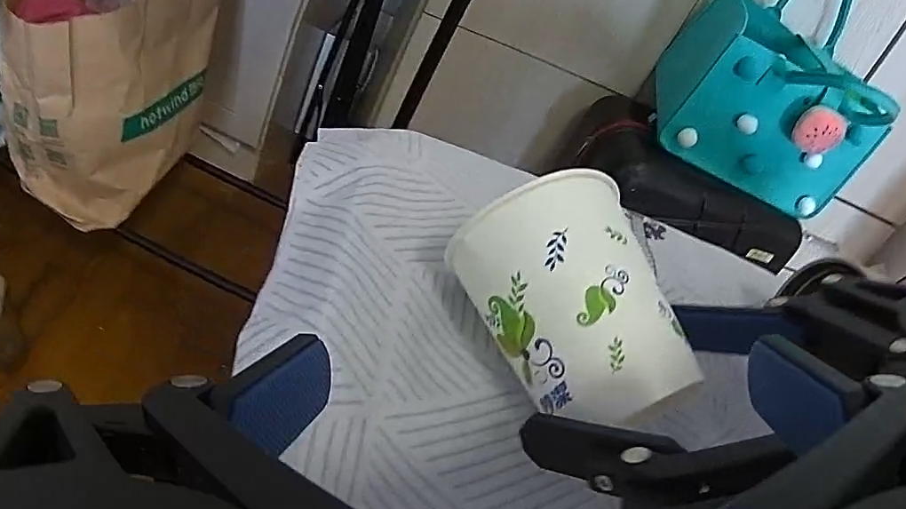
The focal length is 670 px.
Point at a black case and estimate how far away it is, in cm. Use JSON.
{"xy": [703, 197], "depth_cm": 86.0}
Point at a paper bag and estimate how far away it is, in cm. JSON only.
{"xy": [99, 82], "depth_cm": 66.7}
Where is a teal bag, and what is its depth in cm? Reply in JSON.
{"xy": [774, 117], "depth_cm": 81.6}
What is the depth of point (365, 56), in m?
1.206
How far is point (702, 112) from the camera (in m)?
0.829
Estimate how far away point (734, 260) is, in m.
0.378
